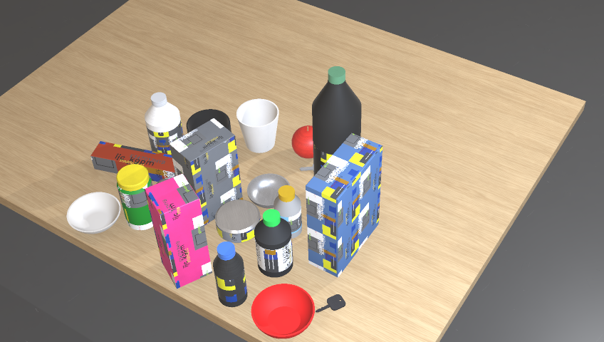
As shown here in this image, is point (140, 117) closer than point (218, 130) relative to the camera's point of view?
No

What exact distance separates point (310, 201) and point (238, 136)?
41.9 cm

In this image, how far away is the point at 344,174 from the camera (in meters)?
1.41

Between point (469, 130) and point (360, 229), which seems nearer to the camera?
point (360, 229)

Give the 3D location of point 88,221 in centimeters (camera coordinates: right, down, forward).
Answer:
(-41.1, 9.8, 162.7)

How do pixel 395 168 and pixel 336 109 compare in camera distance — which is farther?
pixel 395 168

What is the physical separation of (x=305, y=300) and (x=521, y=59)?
194.6 centimetres

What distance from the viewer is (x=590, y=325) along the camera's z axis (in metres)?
2.30

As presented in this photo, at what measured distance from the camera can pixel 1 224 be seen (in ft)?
8.62

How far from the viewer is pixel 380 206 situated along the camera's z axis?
5.369 ft

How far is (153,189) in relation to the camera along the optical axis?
1.41m

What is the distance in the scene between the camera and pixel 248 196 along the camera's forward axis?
1630mm

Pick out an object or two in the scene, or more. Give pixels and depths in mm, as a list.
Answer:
- key [333, 303]: 1478 mm
- bowl [94, 212]: 1643 mm

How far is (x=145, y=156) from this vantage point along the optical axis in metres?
1.70

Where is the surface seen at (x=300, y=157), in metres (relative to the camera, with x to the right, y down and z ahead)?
(-0.004, -0.027, 1.737)

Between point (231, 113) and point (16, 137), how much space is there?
462mm

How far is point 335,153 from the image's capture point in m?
1.45

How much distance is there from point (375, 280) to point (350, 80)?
56.1 cm
